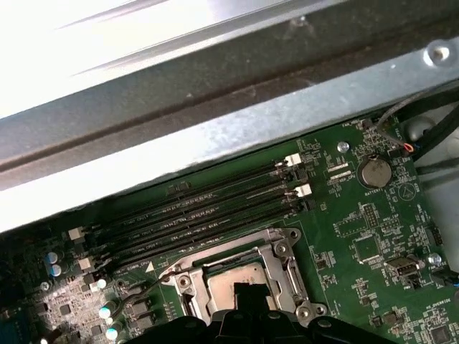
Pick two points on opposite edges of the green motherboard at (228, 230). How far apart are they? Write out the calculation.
Physical size ≈ 28.7 cm
Edge pixels: (24, 230), (439, 231)
Size in pixels = √((439 − 24)² + (231 − 230)²) = 415 px
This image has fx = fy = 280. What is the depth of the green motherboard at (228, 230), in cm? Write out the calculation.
Distance = focal length × physical size ÷ size in pixels = 280 × 28.7 ÷ 415 = 19.4 cm
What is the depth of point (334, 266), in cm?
19.7
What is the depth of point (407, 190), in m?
0.198
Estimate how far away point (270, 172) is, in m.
0.196
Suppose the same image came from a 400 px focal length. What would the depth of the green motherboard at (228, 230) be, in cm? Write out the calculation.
Distance = focal length × physical size ÷ size in pixels = 400 × 28.7 ÷ 415 = 27.7 cm
